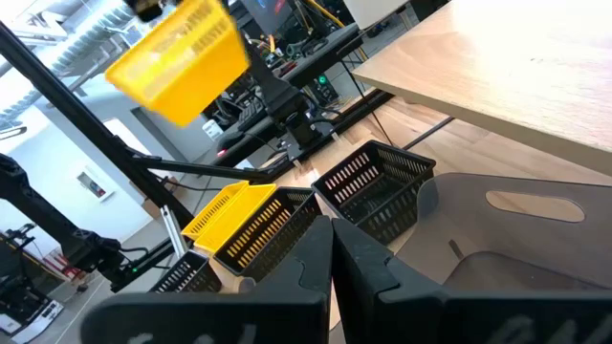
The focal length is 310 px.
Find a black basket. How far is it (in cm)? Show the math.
Position in the image: (266, 225)
Edge pixels: (232, 271), (312, 192)
Apparent size = √((312 − 232)² + (271 − 192)²) = 112 px
Actual size ≈ 16.9 cm
Depth = focal length × actual size ÷ apparent size = 310 × 16.9 ÷ 112 = 46.8 cm
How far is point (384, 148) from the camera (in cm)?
42.1
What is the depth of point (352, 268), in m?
0.077
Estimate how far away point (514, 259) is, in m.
0.244
